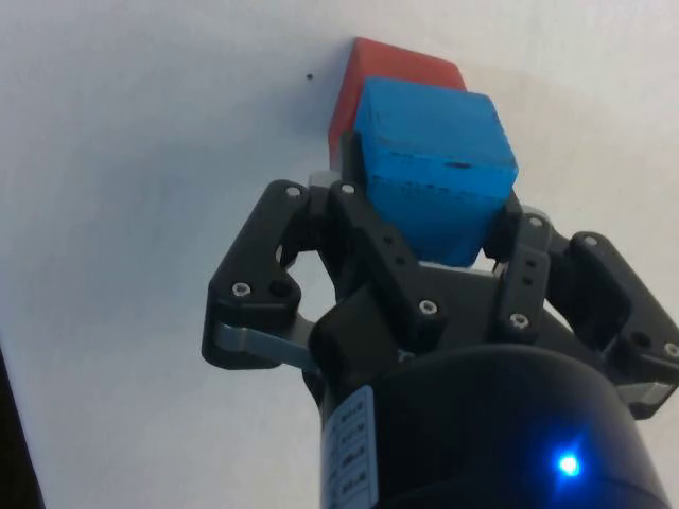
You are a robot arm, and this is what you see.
Q: Give me the range from the camera to point x=206, y=245.
[A] 36.8 cm [B] 3.6 cm [C] 7.8 cm [D] 17.0 cm
A: [A]
Q: Farther one, point x=116, y=261 or point x=159, y=75?
[A] point x=159, y=75 [B] point x=116, y=261
A: [B]
Q: Point x=126, y=38 is how far from the camera?
[A] 49.4 cm [B] 29.1 cm
A: [B]
